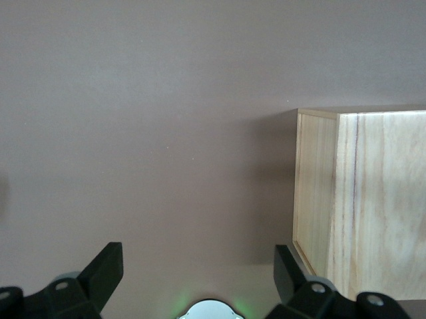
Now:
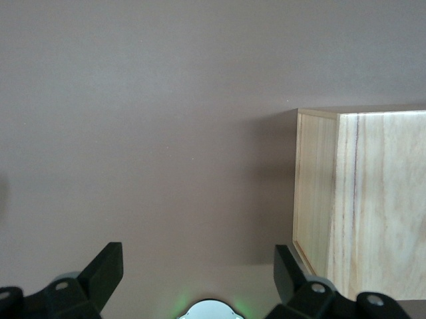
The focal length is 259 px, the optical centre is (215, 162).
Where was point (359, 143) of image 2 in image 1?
[359, 143]
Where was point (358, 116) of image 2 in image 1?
[358, 116]
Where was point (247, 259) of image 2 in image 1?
[247, 259]
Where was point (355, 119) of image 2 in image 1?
[354, 119]
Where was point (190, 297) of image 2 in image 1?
[190, 297]
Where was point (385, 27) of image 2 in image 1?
[384, 27]
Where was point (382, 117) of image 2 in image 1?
[382, 117]
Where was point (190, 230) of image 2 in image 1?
[190, 230]
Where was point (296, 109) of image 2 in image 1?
[296, 109]
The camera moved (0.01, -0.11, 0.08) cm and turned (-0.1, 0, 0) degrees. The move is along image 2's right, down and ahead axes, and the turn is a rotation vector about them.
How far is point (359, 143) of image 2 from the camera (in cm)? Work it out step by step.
Match in image 1: (359, 143)
Lens distortion: small
With the camera's turn undone = (359, 143) rotated by (0.1, 0, 0) degrees = (359, 143)
Shift in x = 359 - 359 = 0 px, too small to triangulate
Depth by eye ≈ 39.8 cm
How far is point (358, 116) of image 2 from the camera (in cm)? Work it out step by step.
Match in image 1: (358, 116)
Lens distortion: small
With the camera's turn undone = (358, 116) rotated by (0.1, 0, 0) degrees = (358, 116)
Shift in x = 358 - 358 = 0 px, too small to triangulate
Depth by eye ≈ 38.9 cm
